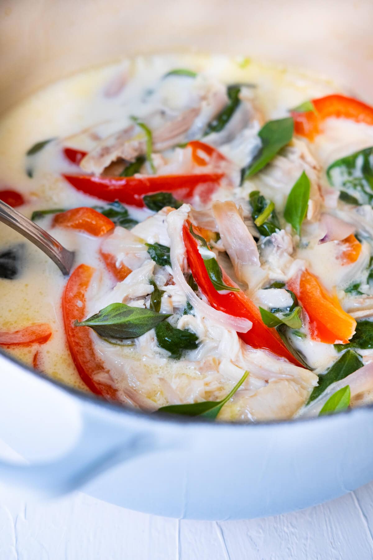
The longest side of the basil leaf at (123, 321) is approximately 38 mm.
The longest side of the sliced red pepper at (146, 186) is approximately 72 mm.
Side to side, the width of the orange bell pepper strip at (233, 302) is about 12 mm.
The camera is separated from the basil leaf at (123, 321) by 314 mm.
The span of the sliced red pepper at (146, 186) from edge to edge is 14 mm.
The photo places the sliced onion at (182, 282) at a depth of 329 mm.
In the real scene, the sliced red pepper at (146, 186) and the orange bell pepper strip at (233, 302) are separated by 94 mm, point to point.
